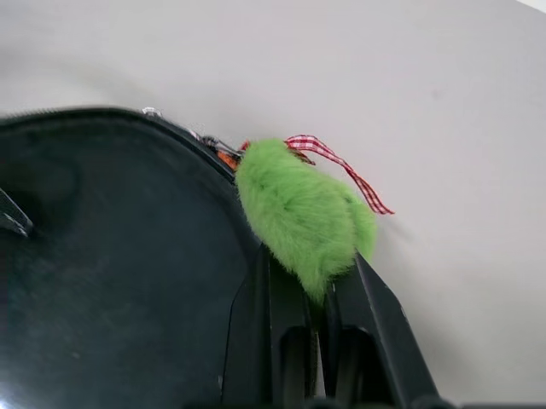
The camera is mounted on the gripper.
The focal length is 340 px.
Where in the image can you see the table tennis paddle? Not in view.
which is deeper the point at column 76, row 325 or the point at column 292, row 279 point at column 76, row 325
Find a fuzzy green pom-pom. Give the pixel, then the depth in cm. column 303, row 214, 7.2 cm
